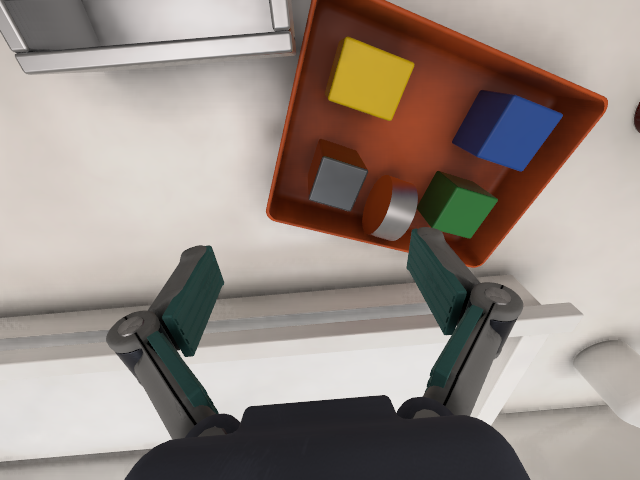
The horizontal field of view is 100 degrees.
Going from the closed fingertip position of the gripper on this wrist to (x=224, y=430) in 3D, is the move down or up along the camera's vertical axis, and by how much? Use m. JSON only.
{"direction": "down", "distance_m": 0.035}

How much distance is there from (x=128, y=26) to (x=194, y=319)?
215 mm

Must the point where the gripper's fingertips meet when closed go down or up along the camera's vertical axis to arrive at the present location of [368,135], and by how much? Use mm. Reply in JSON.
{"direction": "up", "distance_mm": 101}

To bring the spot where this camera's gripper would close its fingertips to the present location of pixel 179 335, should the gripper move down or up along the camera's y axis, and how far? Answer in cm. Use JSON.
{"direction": "down", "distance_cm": 2.7}

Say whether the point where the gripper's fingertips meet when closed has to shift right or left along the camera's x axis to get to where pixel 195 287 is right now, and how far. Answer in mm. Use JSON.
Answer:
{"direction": "left", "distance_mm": 48}

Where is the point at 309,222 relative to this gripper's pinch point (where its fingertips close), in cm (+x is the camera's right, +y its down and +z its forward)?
(-0.6, -2.4, 10.5)

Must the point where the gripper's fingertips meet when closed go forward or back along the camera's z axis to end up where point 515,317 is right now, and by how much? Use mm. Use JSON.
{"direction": "back", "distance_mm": 52}

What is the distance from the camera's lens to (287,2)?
13.7 centimetres

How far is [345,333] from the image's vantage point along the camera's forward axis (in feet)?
0.867

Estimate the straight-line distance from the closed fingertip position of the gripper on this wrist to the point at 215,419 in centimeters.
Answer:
8.3

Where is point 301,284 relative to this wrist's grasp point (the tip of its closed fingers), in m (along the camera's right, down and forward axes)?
(-0.020, 0.048, 0.202)

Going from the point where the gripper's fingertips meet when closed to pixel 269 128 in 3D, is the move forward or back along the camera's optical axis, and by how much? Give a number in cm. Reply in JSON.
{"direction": "forward", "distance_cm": 9.8}

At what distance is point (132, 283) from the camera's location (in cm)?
32.4

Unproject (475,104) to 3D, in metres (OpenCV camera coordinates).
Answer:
(0.129, -0.113, 0.222)

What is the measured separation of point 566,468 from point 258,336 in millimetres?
645

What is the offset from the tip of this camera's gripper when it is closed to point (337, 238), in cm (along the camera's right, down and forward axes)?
(2.3, -1.0, 16.6)

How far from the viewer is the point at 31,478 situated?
1.695 feet

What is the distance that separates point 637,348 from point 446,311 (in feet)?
2.061

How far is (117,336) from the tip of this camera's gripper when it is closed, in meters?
0.083

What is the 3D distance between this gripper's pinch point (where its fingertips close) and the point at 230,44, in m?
0.123
